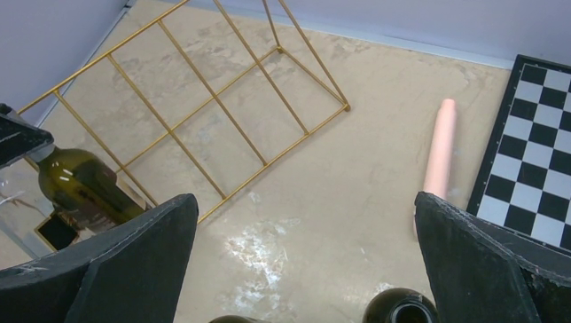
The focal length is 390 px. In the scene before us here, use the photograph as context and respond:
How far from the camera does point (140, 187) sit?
26.36 inches

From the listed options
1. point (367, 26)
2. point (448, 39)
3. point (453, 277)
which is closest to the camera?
point (453, 277)

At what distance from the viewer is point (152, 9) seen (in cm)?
89.5

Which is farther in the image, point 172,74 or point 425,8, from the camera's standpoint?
point 172,74

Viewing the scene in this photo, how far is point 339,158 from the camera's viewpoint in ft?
2.06

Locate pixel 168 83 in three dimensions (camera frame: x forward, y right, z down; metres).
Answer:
(0.776, -0.233, -0.155)

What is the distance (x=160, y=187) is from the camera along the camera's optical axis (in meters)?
0.68

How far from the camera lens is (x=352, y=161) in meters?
0.62

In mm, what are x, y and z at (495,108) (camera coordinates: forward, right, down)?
(607, 343, -86)

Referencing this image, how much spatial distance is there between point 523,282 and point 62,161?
1.659 feet

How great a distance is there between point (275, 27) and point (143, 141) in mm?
343

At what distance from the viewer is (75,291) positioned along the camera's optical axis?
0.233ft

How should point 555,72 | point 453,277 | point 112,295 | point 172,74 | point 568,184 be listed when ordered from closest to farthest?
point 112,295, point 453,277, point 568,184, point 555,72, point 172,74

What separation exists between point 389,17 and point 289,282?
497 millimetres

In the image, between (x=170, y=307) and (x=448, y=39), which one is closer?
(x=170, y=307)

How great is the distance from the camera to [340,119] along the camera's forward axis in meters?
0.66

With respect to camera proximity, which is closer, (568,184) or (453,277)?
(453,277)

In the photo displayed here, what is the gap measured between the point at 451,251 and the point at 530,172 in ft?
1.70

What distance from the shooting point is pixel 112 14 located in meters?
0.94

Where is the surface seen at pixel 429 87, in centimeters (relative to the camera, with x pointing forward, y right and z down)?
(65.0, 24.9, -12.8)

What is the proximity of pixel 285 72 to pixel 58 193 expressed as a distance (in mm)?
426

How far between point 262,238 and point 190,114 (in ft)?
0.94

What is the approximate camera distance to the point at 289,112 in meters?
0.69
